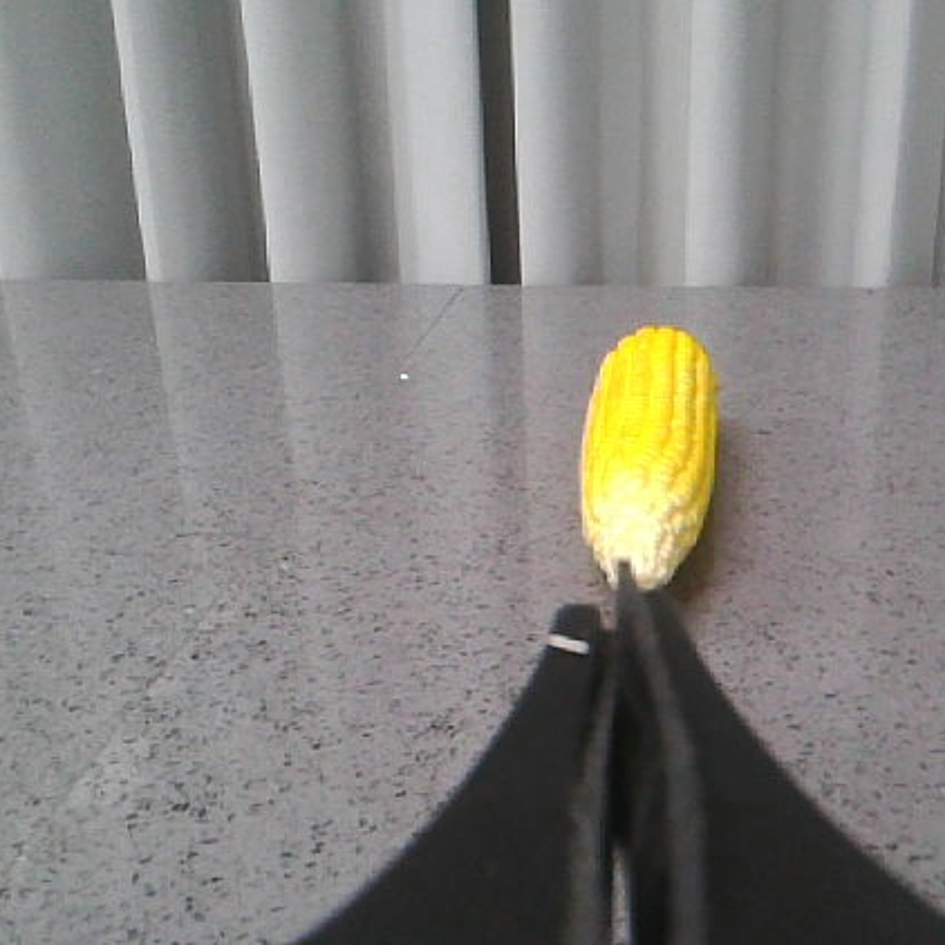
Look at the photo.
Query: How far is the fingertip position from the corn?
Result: 0.247m
